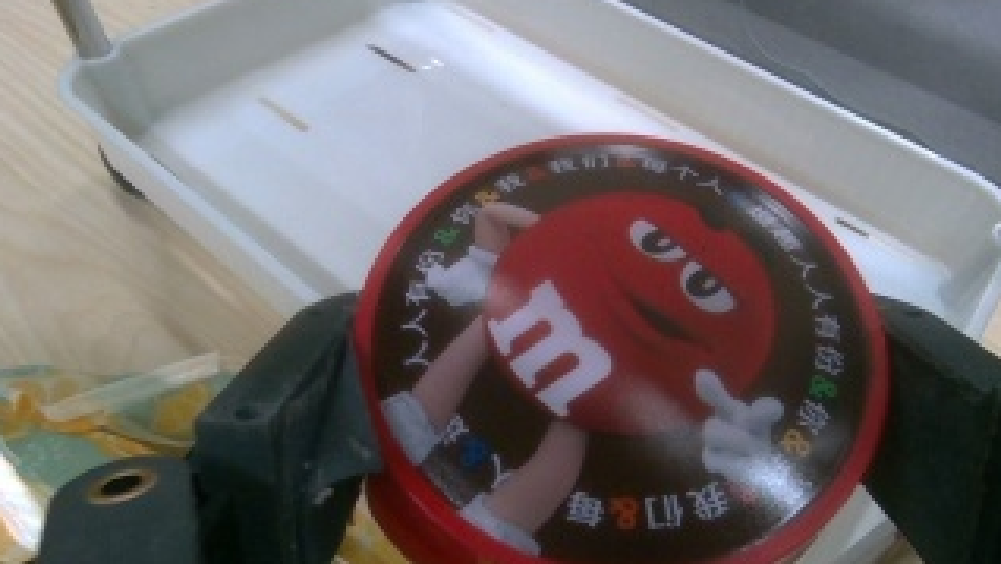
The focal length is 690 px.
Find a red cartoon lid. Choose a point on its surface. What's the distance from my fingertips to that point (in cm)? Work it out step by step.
Where the fingertips would meet: at (597, 326), depth ≈ 11.2 cm
Red cartoon lid: at (621, 335), depth ≈ 8.1 cm
Forward = object depth - fingertip depth = 8.1 - 11.2 = -3.1 cm
Right of the fingertips ≈ 0.0 cm
Down from the fingertips ≈ -0.1 cm
Straight-line distance = sqrt(forward^2 + right^2 + down^2) = sqrt((-3.1)^2 + 0.0^2 + (-0.1)^2) = 3.1 cm
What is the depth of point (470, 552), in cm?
6.9
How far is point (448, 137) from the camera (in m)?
0.299
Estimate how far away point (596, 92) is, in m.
0.325
